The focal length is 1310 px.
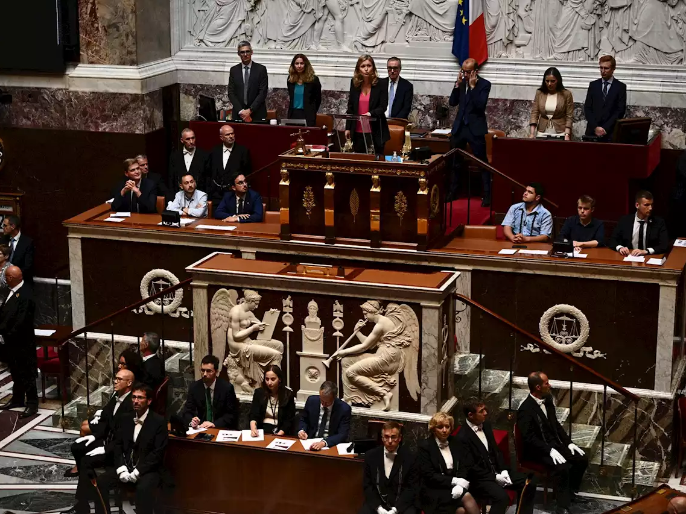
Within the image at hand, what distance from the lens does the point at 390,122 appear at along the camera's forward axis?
14.8m

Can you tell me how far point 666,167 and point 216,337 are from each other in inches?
236

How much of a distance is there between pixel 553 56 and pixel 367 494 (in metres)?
7.39

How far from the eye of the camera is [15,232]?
1483cm

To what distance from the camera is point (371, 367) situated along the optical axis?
454 inches

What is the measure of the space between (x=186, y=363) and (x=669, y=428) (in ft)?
15.7

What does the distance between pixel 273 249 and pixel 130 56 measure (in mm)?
3936

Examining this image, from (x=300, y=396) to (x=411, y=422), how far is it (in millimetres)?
1050

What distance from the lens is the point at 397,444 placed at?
1015 cm

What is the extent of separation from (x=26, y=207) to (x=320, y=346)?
593 cm

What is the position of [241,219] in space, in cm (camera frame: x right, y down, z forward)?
(-108, -40, 1383)

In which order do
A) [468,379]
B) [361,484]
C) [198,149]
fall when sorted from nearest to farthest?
[361,484]
[468,379]
[198,149]

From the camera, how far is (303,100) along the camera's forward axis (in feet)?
50.2

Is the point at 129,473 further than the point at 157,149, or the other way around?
the point at 157,149

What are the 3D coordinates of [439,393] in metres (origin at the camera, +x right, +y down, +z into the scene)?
(0.85, 1.20, 11.51)

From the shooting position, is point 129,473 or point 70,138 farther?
point 70,138

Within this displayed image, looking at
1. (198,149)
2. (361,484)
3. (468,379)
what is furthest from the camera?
(198,149)

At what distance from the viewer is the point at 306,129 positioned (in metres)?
14.9

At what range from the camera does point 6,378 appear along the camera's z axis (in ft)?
48.1

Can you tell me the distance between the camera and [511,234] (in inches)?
513

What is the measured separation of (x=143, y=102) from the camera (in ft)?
51.8

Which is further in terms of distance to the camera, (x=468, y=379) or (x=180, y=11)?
(x=180, y=11)

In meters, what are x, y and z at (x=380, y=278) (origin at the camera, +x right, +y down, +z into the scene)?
(0.33, 0.19, 11.64)
